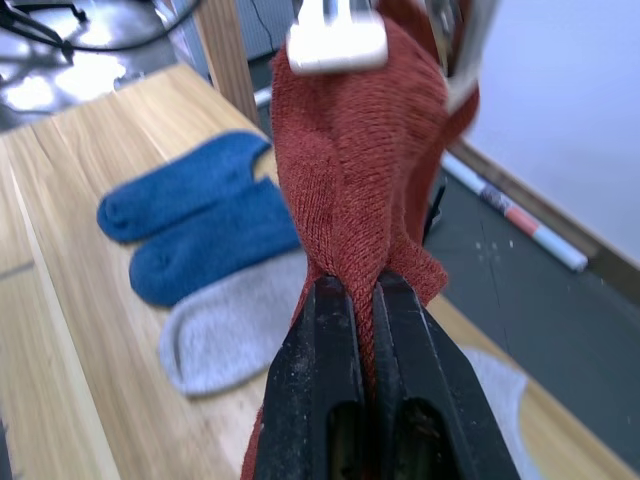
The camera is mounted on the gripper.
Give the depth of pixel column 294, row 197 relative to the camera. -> 10.7 cm
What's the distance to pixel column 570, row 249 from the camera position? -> 112.6 cm
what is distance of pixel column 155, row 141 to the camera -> 46.4 cm
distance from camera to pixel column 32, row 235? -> 38.8 cm
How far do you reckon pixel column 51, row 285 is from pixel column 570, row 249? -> 124.8 cm
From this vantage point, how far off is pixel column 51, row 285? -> 35.1 cm
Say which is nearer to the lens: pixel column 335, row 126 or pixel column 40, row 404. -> pixel column 335, row 126
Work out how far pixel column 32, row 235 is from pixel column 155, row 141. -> 16.5 cm
